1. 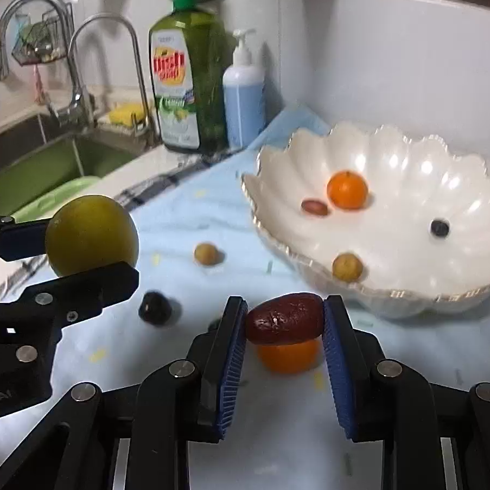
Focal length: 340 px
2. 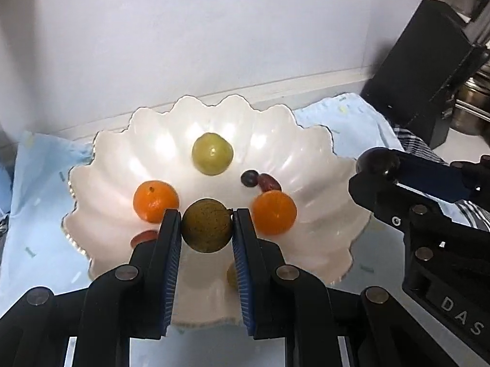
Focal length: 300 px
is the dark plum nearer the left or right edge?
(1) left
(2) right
(2)
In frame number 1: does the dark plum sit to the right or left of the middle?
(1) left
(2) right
(1)
